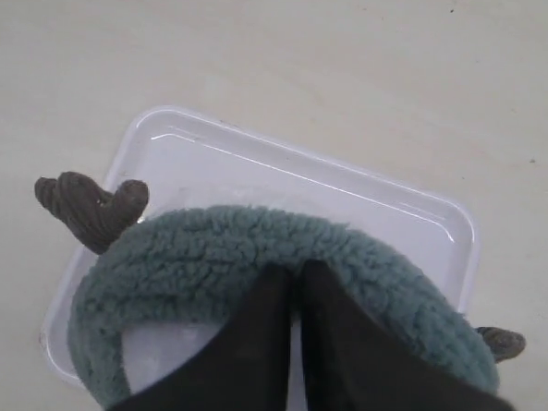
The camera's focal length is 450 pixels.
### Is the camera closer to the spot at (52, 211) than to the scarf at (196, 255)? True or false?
False

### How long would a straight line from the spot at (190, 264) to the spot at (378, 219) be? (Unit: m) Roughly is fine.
0.22 metres

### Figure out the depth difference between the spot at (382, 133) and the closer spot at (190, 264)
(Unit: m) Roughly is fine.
0.21 metres

